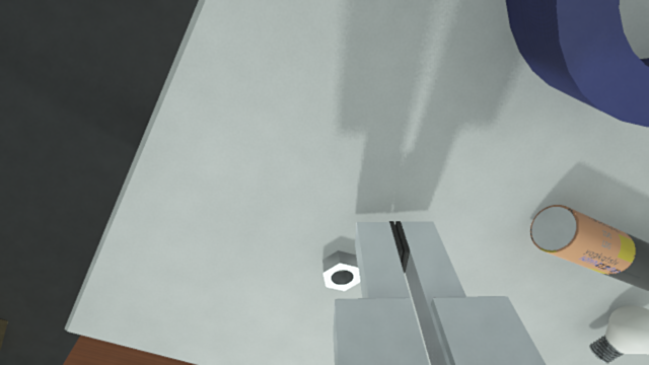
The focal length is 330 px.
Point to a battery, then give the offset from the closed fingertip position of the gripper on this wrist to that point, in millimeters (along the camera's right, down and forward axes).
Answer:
[591, 244], offset (78, 4, -6)

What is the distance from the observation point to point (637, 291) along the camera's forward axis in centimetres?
18.4

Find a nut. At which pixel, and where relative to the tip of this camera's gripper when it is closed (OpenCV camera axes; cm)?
[343, 276], offset (-1.9, 2.5, 2.1)

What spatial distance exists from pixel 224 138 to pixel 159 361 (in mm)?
499

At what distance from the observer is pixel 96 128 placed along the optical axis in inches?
29.79

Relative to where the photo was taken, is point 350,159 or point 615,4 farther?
point 350,159

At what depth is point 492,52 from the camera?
10.8cm

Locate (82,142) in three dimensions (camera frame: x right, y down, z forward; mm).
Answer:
(-567, -94, 774)

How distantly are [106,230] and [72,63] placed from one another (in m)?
0.735

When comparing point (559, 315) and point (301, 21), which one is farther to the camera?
point (559, 315)

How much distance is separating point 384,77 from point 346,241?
75 mm

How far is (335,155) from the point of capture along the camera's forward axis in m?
0.126

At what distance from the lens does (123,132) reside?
766mm

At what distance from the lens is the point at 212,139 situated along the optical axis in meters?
0.119

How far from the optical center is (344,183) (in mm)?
133

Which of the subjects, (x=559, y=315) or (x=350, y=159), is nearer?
(x=350, y=159)

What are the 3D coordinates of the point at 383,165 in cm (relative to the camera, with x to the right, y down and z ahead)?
(2.3, -0.7, 13.0)

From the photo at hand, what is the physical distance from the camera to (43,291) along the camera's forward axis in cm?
103.8

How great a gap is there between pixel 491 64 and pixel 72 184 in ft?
3.284

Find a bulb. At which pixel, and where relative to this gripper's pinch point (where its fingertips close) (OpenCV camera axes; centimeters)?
(624, 335), offset (13.4, 6.2, 4.1)
